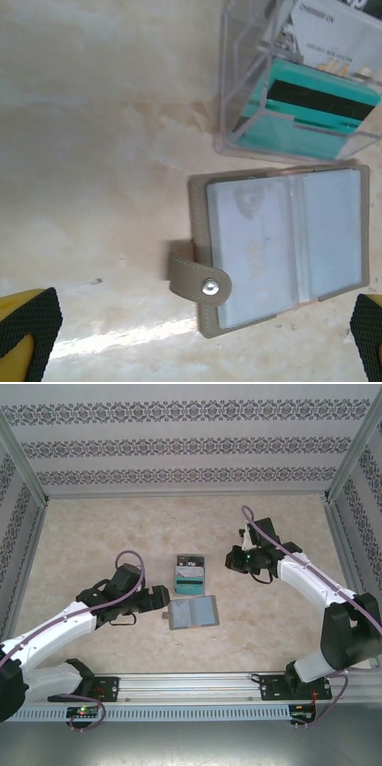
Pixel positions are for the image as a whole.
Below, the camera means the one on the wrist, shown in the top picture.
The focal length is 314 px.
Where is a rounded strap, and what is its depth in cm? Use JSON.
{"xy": [197, 278], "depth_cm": 17.8}
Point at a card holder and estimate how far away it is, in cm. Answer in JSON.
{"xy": [281, 243], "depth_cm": 21.8}
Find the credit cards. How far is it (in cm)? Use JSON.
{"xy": [321, 99], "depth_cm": 19.1}
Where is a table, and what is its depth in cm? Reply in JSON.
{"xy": [74, 120], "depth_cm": 16.7}
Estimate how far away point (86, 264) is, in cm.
17.1
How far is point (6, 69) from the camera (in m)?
0.153
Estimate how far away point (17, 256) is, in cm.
15.6
